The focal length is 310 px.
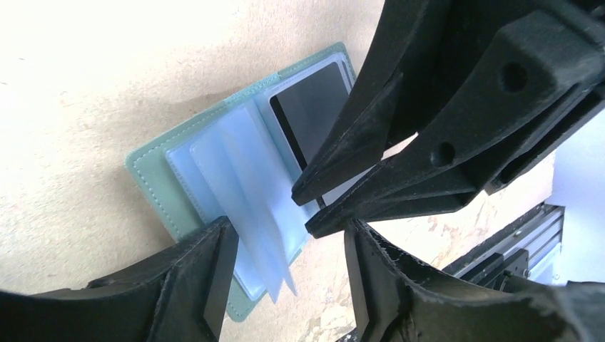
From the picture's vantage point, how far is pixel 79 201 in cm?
13.4

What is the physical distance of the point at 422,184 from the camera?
134 millimetres

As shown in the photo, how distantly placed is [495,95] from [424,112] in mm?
69

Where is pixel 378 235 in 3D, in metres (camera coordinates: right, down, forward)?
(0.027, 0.024, 0.116)

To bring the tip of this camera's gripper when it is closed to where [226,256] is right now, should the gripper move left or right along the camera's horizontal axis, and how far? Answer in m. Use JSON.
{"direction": "left", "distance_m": 0.026}

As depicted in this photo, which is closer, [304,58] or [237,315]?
[237,315]

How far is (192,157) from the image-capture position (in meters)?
0.136

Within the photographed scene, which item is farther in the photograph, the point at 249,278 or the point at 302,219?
the point at 302,219

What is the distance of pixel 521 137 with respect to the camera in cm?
10.0

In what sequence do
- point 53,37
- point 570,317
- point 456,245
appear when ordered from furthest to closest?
1. point 456,245
2. point 53,37
3. point 570,317

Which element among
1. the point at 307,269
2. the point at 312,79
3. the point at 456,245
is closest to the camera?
the point at 312,79

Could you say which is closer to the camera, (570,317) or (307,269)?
(570,317)

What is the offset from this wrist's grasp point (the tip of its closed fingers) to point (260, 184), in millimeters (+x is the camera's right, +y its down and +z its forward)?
(-18, -18, 20)

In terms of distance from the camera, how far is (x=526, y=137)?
0.323 feet

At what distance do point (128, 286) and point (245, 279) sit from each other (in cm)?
10.0

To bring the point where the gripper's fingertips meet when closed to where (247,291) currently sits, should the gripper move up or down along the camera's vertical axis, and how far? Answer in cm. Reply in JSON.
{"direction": "down", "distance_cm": 3.9}

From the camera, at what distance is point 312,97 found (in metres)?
0.186

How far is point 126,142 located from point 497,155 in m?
0.158

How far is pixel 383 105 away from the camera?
0.425 ft

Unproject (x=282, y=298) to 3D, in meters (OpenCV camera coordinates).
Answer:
(-0.016, 0.085, 0.208)

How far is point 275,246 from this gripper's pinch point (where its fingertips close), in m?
0.038

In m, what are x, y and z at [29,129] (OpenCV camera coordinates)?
(-0.111, -0.017, 0.122)

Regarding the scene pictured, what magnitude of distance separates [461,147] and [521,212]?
0.472m

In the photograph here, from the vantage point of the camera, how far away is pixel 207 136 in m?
0.142

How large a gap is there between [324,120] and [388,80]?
7.6 cm

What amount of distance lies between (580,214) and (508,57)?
680mm

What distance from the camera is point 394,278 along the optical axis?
76mm
